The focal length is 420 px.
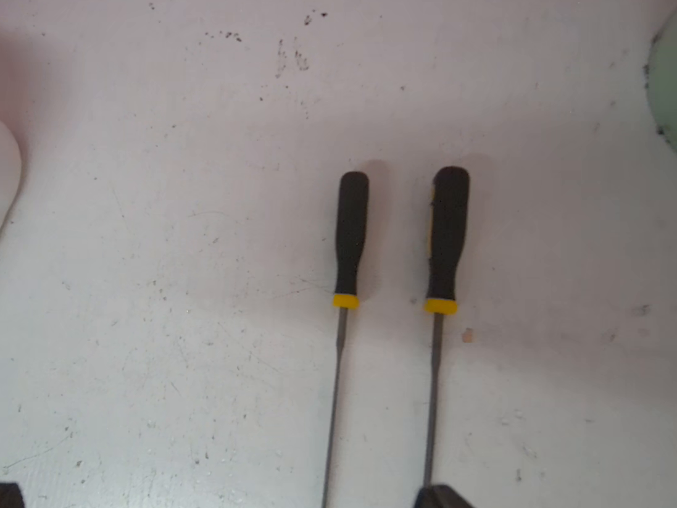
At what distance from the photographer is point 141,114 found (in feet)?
0.810

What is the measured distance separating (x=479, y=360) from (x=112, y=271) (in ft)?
0.663

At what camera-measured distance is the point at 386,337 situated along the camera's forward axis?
216 mm

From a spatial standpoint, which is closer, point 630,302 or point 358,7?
point 630,302

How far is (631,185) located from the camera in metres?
0.224

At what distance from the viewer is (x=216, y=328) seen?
0.721 feet

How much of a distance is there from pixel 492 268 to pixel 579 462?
0.268 feet

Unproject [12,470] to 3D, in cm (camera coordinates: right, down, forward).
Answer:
(-19.9, 12.5, 20.8)

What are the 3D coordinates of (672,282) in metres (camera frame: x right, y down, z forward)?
(0.132, 0.012, 0.216)

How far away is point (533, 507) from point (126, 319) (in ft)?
0.705

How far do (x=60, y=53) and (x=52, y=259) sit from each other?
0.460 ft

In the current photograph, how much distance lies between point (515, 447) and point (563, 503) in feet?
0.082

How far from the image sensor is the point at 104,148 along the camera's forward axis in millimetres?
244

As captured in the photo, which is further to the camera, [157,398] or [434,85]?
[434,85]

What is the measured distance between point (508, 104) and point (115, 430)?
0.262 metres

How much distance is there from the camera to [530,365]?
0.212 m

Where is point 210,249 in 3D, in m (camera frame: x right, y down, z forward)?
(-0.074, -0.002, 0.228)

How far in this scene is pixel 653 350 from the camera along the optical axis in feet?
0.693

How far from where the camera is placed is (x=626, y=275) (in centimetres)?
21.7

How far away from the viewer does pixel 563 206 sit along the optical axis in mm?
224

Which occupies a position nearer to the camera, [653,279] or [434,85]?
[653,279]
